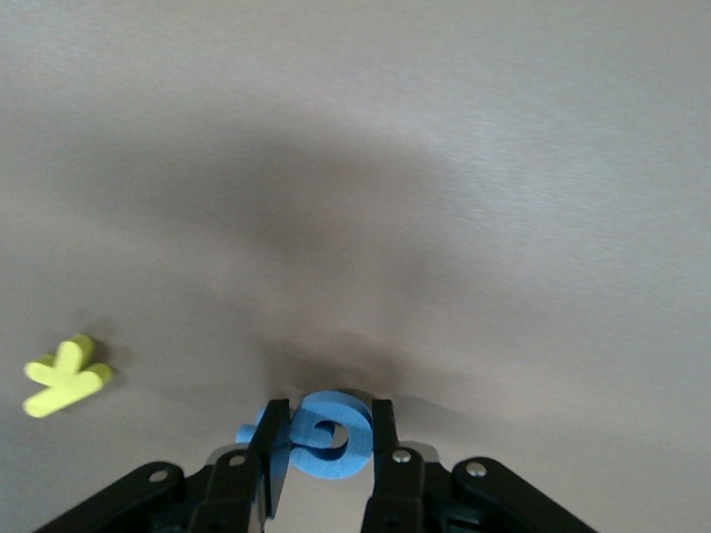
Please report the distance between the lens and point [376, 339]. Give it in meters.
0.159
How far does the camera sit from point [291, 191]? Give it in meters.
0.149
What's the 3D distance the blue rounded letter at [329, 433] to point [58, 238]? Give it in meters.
0.123
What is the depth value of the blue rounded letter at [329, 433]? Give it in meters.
0.153
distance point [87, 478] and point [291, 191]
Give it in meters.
0.149
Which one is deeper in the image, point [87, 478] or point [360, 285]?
point [87, 478]
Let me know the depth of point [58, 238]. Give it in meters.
0.158
